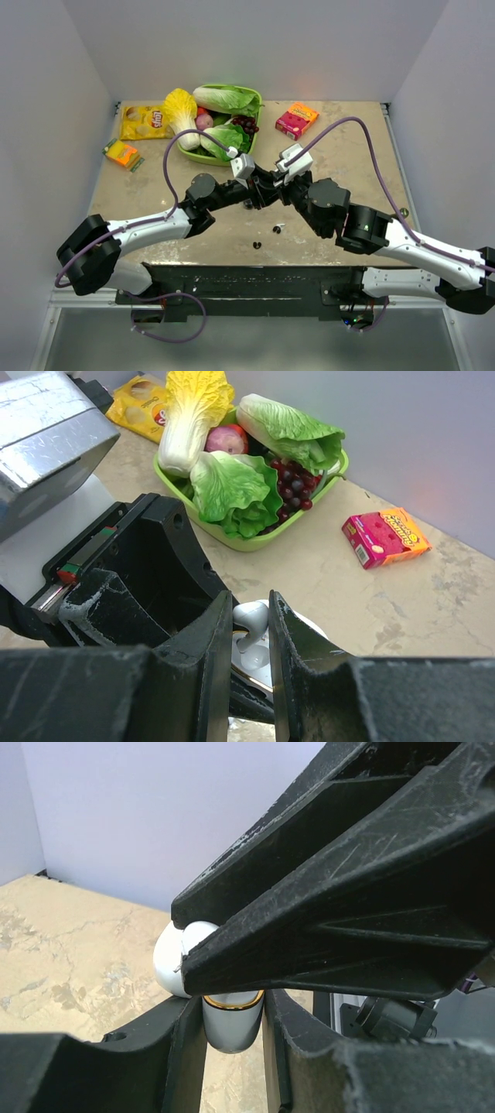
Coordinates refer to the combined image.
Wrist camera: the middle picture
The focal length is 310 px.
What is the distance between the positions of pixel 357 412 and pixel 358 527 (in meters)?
0.236

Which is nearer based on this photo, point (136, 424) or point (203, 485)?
point (203, 485)

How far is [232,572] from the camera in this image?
21.23 inches

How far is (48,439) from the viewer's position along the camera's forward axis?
77 millimetres

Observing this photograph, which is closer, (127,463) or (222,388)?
(222,388)

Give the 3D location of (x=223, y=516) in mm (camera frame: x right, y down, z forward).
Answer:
(-42, -62, 418)

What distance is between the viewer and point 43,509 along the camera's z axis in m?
0.102

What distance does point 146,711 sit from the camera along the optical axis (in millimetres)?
31

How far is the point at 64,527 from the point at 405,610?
22.74 inches

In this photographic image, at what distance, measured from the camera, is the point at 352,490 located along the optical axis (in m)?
0.706

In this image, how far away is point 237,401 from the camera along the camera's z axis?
73.3 cm

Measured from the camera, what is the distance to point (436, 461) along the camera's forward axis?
59.4 centimetres

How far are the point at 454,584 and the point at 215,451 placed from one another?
1.761ft

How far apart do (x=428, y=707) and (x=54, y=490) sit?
10.6 centimetres

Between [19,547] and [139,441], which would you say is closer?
[19,547]

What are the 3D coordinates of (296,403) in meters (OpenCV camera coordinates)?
(0.094, -0.347, 0.663)

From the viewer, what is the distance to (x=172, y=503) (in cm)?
14.3
